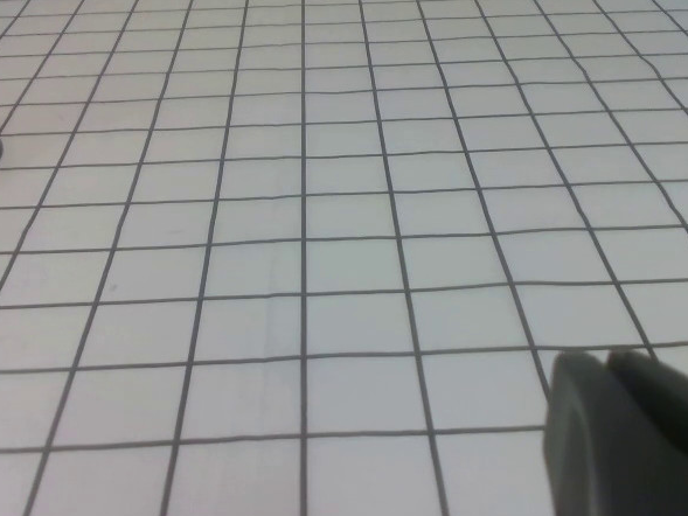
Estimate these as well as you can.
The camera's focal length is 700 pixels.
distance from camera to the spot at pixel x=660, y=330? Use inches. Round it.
about 12 inches
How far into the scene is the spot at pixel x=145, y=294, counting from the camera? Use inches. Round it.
about 13 inches
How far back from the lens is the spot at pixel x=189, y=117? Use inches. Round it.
about 18 inches
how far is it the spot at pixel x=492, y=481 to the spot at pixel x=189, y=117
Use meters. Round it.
about 0.31 meters
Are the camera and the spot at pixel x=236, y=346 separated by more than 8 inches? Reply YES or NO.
YES
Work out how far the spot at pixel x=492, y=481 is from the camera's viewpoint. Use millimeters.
about 248 millimeters
